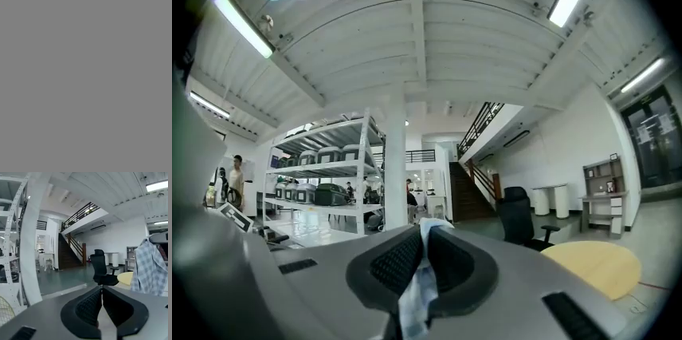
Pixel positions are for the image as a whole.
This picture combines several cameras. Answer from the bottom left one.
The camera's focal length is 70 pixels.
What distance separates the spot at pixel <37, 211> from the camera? The camera is 0.978 m from the spot at pixel <37, 211>.
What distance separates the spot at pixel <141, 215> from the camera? The camera is 2.286 m from the spot at pixel <141, 215>.
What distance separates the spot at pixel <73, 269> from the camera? The camera is 3.283 m from the spot at pixel <73, 269>.
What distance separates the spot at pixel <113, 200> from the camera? The camera is 1.883 m from the spot at pixel <113, 200>.
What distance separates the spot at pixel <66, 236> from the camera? The camera is 5.988 m from the spot at pixel <66, 236>.
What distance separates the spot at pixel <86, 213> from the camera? The camera is 3.936 m from the spot at pixel <86, 213>.
